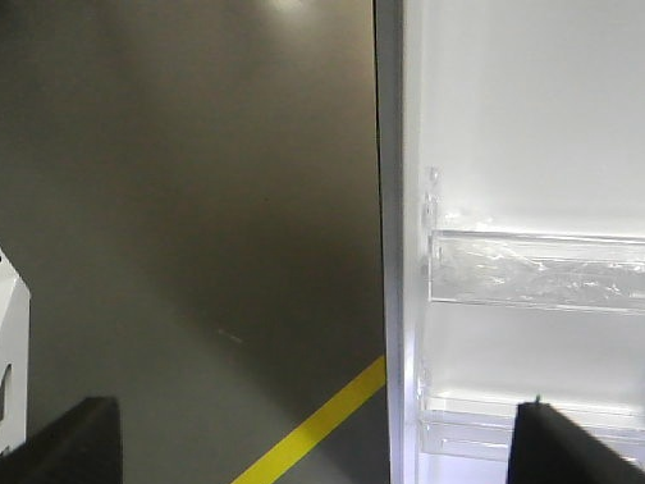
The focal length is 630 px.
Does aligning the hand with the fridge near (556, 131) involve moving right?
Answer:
Yes
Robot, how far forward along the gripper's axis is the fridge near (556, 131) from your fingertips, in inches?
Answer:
15.5 inches
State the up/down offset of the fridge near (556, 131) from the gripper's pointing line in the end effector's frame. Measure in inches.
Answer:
Up by 0.4 inches
